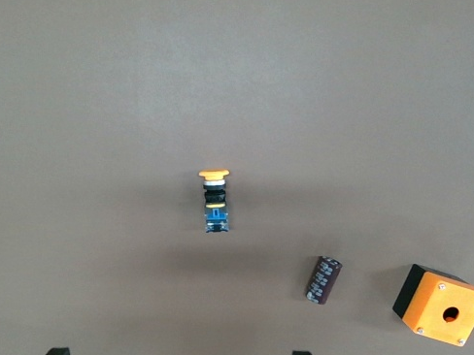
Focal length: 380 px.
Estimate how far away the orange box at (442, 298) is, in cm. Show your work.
Physical span ≈ 8.5 cm
Opposite edges: (425, 335), (453, 277)
Span in pixels = √((453 - 425)² + (335 - 277)²) = 64 px
Depth = focal length · physical span / span in pixels = 380 · 8.5 / 64 = 50.5 cm
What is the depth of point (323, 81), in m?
0.472
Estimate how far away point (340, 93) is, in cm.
47.5
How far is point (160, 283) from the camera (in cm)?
54.6
